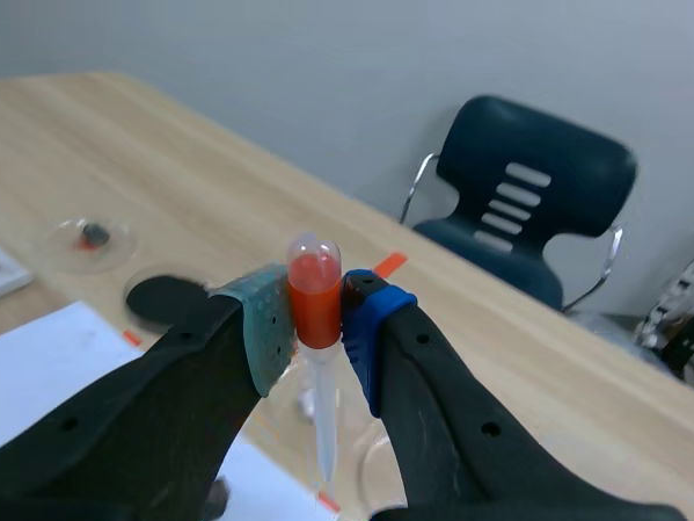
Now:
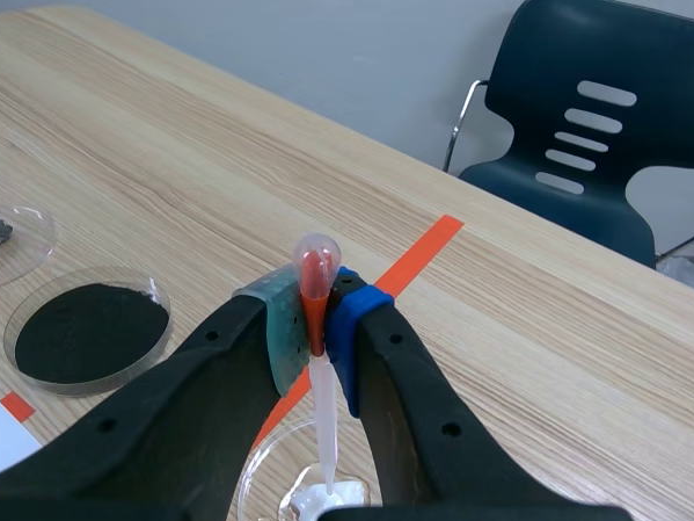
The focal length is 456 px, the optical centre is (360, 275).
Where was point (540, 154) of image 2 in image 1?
[478, 217]
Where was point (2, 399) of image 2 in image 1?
[123, 333]
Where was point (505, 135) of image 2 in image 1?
[452, 199]
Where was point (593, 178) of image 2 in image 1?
[518, 239]
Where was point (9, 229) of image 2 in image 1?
[109, 234]
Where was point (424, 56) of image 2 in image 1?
[390, 130]
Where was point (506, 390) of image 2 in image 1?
hidden
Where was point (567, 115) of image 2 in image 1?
[498, 189]
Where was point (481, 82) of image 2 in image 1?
[434, 156]
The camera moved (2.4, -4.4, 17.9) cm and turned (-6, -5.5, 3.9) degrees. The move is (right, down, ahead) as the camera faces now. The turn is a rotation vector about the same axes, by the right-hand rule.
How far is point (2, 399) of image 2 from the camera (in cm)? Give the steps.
Same point in image 1: (123, 333)
Lens distortion: small
Without the rotation = (123, 333) rotated by (6, 5.5, -3.9) degrees = (181, 297)
Parallax in x = 181 - 2 = 179 px
Pixels from centre = 181 - 360 = -179 px
Depth = (focal length * move right - pixels from centre * move ahead) / parallax = (456 * 2.4 - (-179) * 17.9) / 179 = (1094.4 - (-3204.1)) / 179 = 4298.5 / 179 = 24.0 cm
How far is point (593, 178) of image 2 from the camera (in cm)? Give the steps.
Same point in image 1: (518, 239)
Lens distortion: small
Without the rotation = (518, 239) rotated by (6, 5.5, -3.9) degrees = (567, 175)
Parallax in x = 567 - 593 = -26 px
Pixels from centre = 567 - 360 = 207 px
Depth = (focal length * move right - pixels from centre * move ahead) / parallax = (456 * 2.4 - 207 * 17.9) / (-26) = (1094.4 - 3705.3) / (-26) = -2610.9 / (-26) = 100.4 cm
